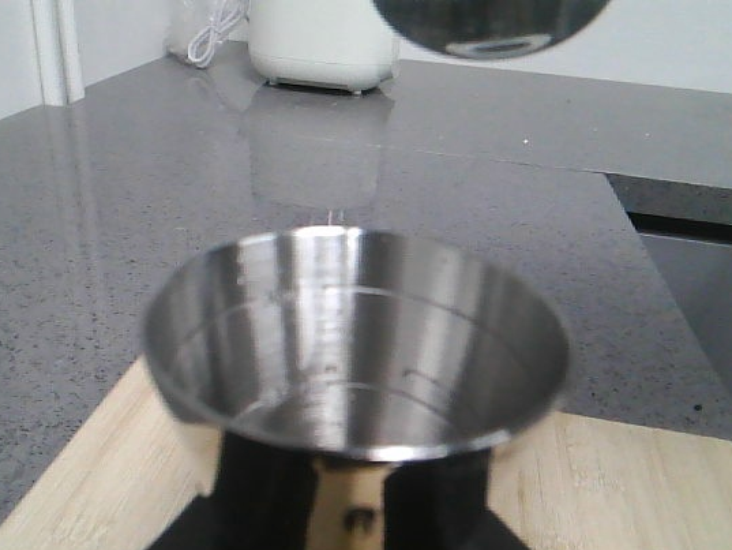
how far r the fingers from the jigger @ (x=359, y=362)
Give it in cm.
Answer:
Measured from the fingertips, the jigger @ (x=359, y=362) is 3.1 cm away.
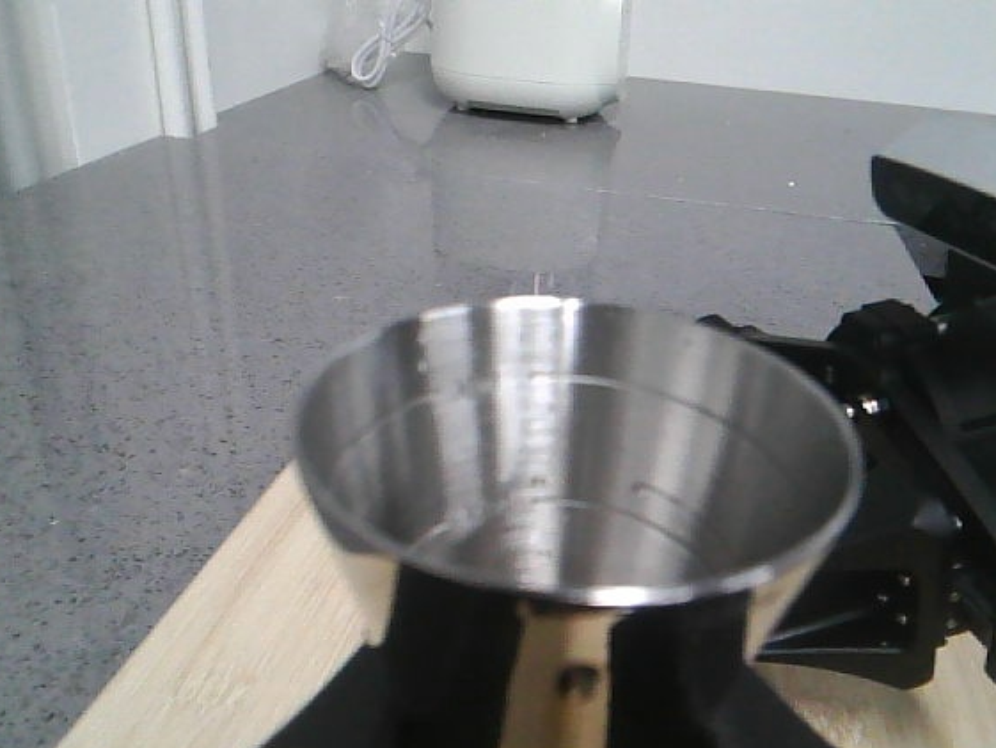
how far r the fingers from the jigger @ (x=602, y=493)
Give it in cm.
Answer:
Measured from the fingertips, the jigger @ (x=602, y=493) is 2.7 cm away.
